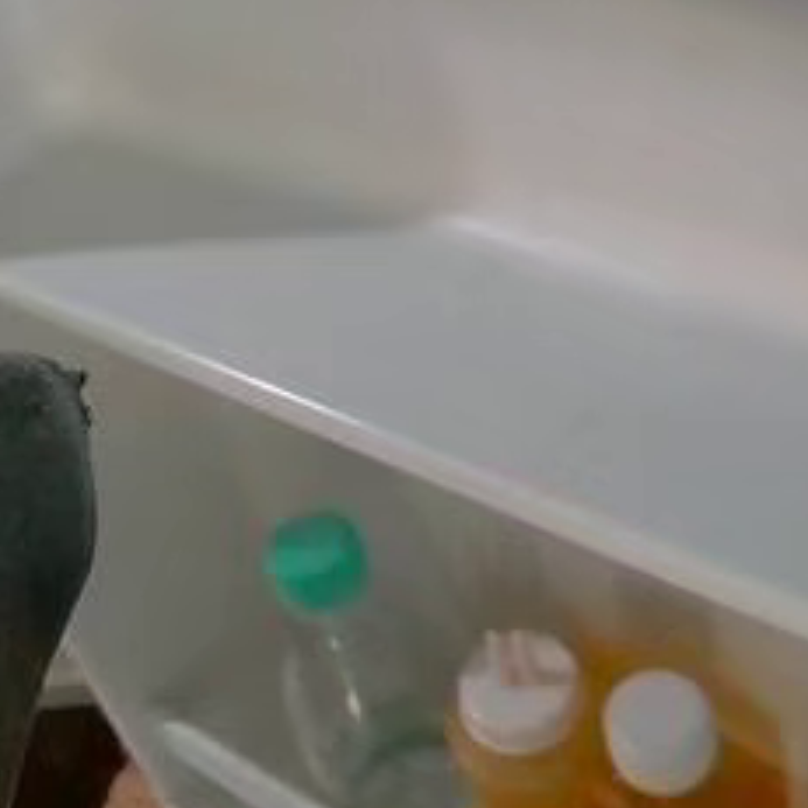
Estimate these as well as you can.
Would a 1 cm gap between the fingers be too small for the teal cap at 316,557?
yes
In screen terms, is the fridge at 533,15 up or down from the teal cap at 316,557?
up
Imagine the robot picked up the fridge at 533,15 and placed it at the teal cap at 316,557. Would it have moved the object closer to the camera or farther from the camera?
farther
